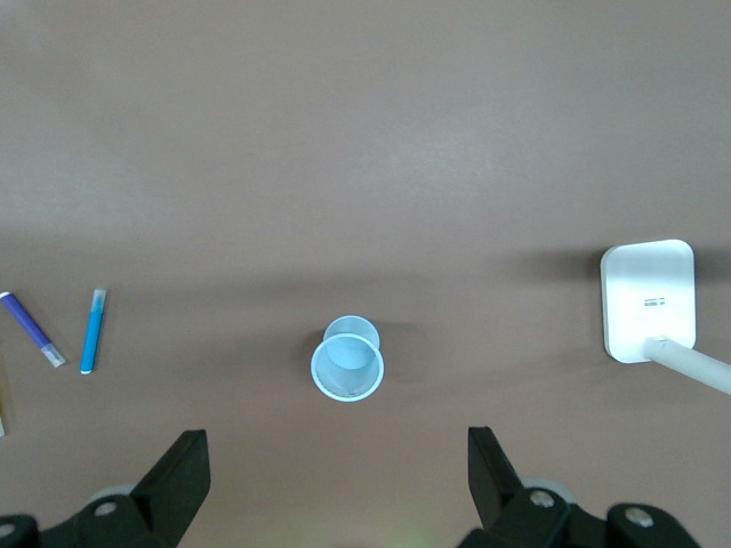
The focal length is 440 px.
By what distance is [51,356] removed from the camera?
657 mm

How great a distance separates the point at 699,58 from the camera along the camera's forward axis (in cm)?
57.1

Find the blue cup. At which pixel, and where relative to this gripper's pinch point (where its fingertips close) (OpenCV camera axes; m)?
(348, 363), offset (-0.017, 0.065, 0.464)

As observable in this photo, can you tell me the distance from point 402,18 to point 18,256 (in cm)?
64.2

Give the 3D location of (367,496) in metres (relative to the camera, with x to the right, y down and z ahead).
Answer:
(-0.002, 0.344, 0.686)

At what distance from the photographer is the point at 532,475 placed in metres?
0.671

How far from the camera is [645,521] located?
0.304ft

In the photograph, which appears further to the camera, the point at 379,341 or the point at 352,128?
the point at 379,341

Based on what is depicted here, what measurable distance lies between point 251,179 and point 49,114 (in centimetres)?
29.6

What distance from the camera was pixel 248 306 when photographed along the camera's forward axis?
25.37 inches

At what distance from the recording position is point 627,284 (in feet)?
1.977

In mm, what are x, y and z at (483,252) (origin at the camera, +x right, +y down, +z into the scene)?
(162, -32, 621)

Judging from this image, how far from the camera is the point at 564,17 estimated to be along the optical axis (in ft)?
1.867

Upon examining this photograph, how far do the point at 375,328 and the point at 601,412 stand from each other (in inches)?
14.17

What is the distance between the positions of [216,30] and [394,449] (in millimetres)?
647

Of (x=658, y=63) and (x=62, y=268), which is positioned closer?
(x=658, y=63)

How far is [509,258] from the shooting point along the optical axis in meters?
0.621

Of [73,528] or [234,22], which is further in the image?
[234,22]
